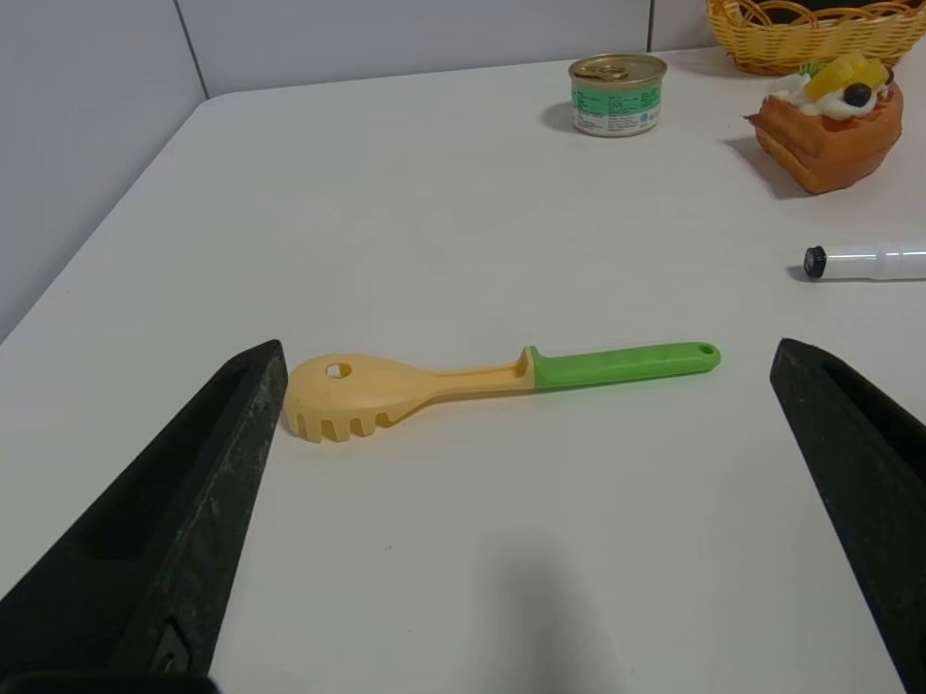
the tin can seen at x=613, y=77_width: 0.059 metres.
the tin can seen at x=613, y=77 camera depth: 0.455 metres.
